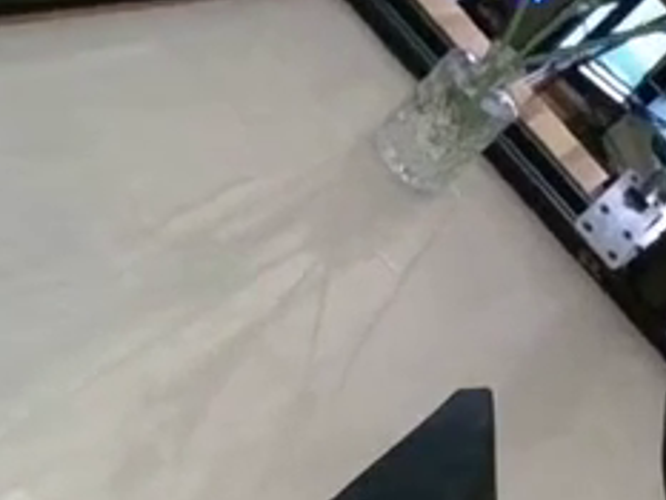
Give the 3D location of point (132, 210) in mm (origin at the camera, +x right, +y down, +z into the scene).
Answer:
(-93, -19, 469)

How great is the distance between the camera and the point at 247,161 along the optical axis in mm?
548

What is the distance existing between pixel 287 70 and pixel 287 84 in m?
0.015

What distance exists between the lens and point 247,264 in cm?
49.3

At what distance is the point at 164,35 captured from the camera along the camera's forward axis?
57.6cm

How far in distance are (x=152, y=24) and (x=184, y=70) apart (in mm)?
35

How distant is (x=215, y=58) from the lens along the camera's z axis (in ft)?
1.942

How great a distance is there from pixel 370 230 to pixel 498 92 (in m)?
0.129

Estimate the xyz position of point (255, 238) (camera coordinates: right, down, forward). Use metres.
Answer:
(-0.039, -0.006, 0.508)

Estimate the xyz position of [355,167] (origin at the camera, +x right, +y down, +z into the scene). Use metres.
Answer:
(0.017, -0.054, 0.613)

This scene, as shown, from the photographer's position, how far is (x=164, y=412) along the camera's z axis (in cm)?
40.6

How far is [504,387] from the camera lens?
0.558 meters

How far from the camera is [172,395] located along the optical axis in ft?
1.355

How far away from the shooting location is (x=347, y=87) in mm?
669

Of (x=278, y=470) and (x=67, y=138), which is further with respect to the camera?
(x=67, y=138)

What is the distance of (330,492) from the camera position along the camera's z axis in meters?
0.429

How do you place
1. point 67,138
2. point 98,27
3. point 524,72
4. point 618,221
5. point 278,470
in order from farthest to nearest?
point 618,221 → point 524,72 → point 98,27 → point 67,138 → point 278,470

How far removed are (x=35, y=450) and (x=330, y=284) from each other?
201mm

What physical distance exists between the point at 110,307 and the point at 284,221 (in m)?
0.135

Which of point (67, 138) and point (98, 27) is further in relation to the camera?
point (98, 27)

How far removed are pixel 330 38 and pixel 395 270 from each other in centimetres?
21.7

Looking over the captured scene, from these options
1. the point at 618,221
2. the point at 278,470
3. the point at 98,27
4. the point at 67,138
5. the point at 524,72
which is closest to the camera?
the point at 278,470

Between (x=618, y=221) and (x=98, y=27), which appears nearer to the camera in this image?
(x=98, y=27)
